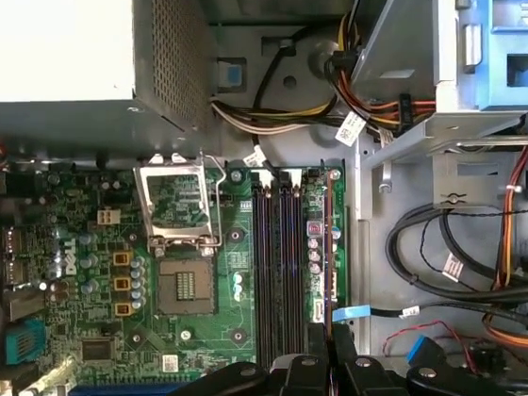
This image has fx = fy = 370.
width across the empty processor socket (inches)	1.6
